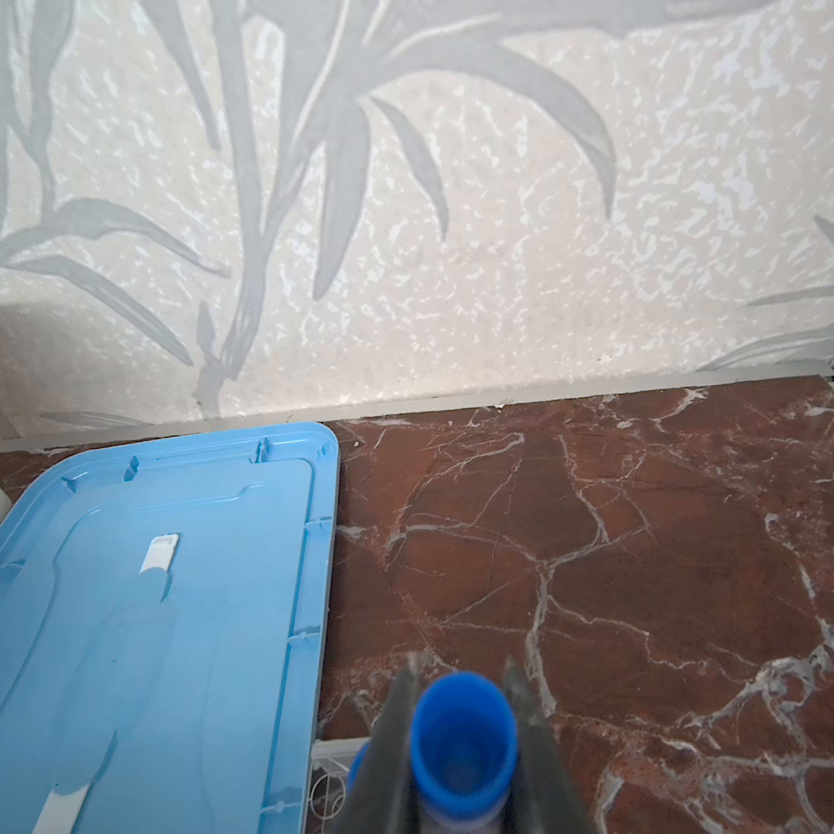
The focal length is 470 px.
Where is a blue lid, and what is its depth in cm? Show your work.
Location: (465, 728)
Endpoints: (411, 749), (517, 743)
Apparent span = √((517 - 411)² + (749 - 743)²) = 106 px
Real span ≈ 1.6 cm
Depth = focal length · real span / apparent span = 470 · 1.6 / 106 = 7.1 cm
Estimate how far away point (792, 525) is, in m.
0.305
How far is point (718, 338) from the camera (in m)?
0.428
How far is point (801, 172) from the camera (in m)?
0.342
